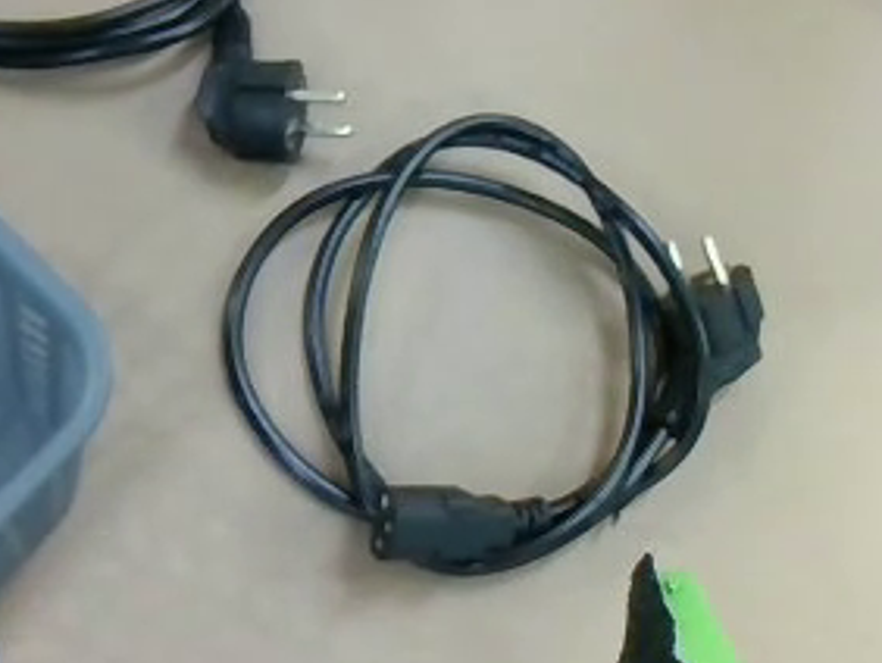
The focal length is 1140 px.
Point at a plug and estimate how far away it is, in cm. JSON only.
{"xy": [254, 101], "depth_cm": 38.5}
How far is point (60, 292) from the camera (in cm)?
25.0
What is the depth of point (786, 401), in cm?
42.0
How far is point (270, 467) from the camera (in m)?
0.378
